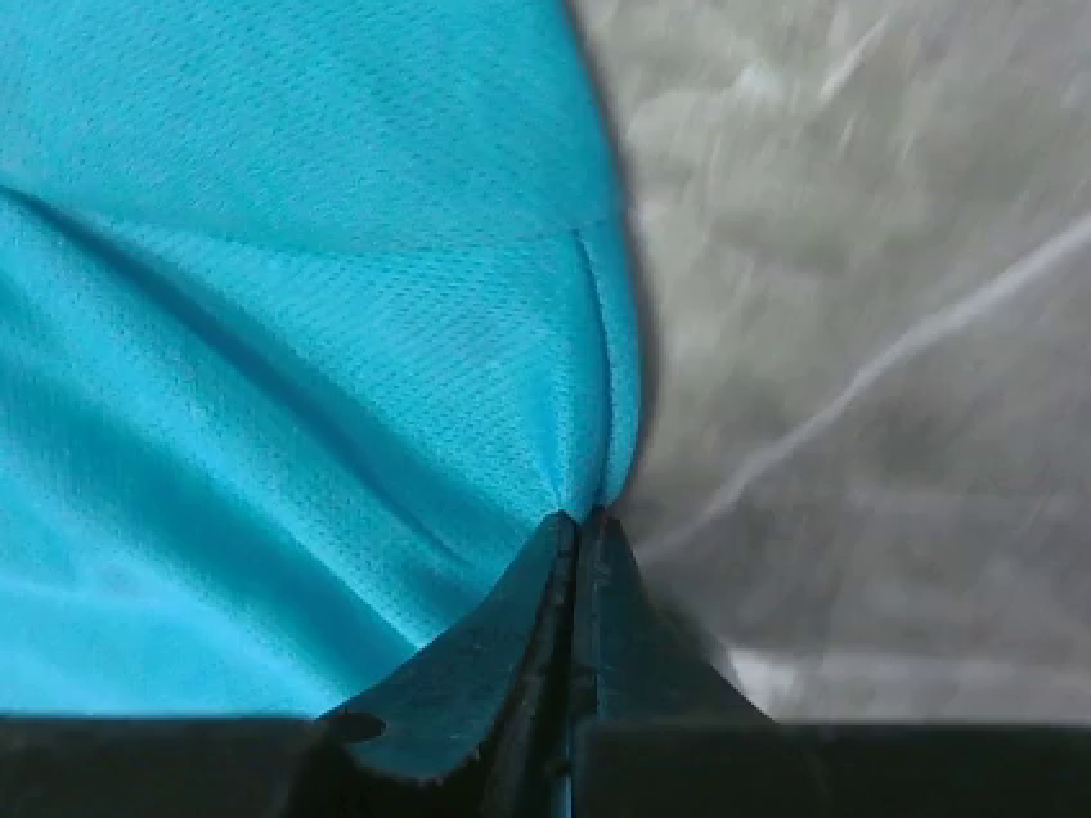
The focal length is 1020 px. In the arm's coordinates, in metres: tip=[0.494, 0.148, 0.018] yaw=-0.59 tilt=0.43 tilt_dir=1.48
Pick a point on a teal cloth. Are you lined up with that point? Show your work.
Teal cloth: pixel (204, 320)
Spot straight below the gripper: (581, 537)
Gap right in the image: about -0.053 m
Gap up in the image: about 0.031 m
Image right, in the arm's axes = (cos(yaw), sin(yaw)) = (cos(-0.59), sin(-0.59)) = (0.831, -0.556)
Image up, in the arm's axes = (-sin(yaw), cos(yaw)) = (0.556, 0.831)
Move = gap right * image right + gap up * image up = -0.053 * (0.831, -0.556) + 0.031 * (0.556, 0.831) = (-0.027, 0.055) m
Target = tip + move = (0.494, 0.148) + (-0.027, 0.055) = (0.467, 0.203) m
Distance to move = sqrt((-0.027)^2 + 0.055^2) = 0.061 m
Lined up (within 0.02 m)? 0.061 >= 0.02, so no
